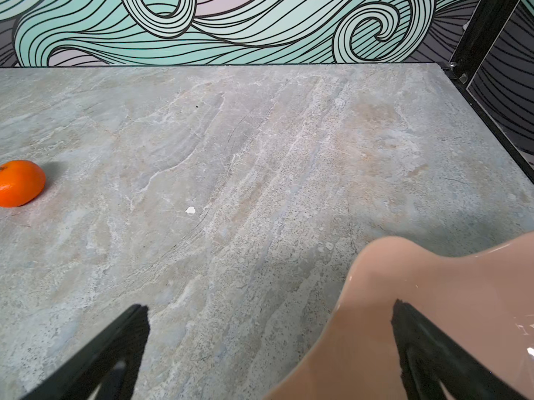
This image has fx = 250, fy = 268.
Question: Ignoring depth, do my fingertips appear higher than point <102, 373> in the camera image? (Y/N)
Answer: Y

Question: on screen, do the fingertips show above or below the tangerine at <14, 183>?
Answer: below

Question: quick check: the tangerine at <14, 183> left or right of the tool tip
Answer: left

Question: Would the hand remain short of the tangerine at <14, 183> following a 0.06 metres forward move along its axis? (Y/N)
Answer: Y

